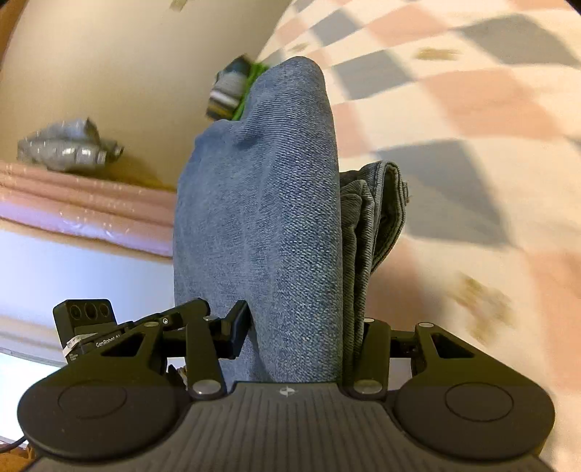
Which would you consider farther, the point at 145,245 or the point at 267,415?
the point at 145,245

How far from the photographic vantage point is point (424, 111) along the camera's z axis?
0.293 m

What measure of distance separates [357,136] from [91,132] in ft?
4.520

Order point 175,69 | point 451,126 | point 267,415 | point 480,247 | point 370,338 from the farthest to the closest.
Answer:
1. point 175,69
2. point 451,126
3. point 480,247
4. point 370,338
5. point 267,415

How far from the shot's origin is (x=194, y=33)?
1217 mm

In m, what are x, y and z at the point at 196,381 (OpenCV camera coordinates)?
(-0.024, 0.033, 0.059)

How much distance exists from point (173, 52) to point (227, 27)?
1.242 feet

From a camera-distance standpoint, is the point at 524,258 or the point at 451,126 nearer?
the point at 524,258

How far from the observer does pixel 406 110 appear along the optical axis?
316 millimetres

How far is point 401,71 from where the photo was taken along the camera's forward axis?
0.330 m

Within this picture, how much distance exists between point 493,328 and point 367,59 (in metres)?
0.464

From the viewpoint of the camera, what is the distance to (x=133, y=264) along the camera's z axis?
1179mm

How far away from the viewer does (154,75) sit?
4.208 ft

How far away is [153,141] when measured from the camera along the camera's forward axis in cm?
154.1

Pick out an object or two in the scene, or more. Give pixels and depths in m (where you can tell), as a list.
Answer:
- crumpled grey bag (65,149)
- pink folded blanket (80,210): 0.977 m
- hem (385,217)

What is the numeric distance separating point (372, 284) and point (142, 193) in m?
1.355

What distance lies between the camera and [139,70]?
3.979ft

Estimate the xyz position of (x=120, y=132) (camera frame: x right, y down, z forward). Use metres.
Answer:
(-1.103, -0.761, 1.394)
